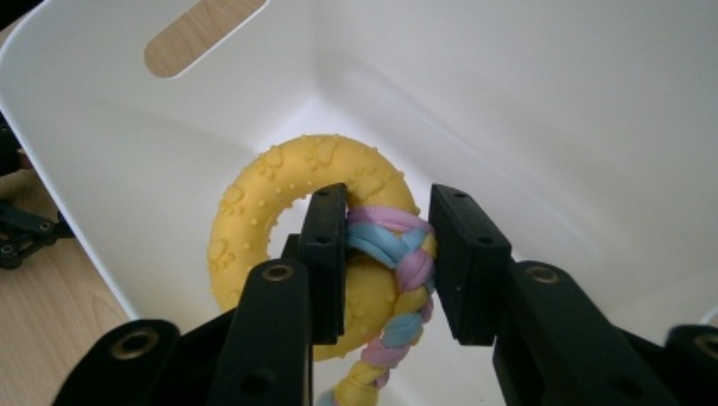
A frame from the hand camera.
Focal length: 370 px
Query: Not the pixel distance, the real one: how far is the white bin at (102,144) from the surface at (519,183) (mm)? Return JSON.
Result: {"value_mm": 237}
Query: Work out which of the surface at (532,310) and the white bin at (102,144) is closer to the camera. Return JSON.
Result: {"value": "surface at (532,310)"}
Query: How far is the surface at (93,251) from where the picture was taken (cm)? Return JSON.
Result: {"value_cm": 10.3}
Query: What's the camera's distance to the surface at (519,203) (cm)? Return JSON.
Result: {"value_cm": 23.8}
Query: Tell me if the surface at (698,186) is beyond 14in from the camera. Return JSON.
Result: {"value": false}
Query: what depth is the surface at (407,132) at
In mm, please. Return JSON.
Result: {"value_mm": 266}
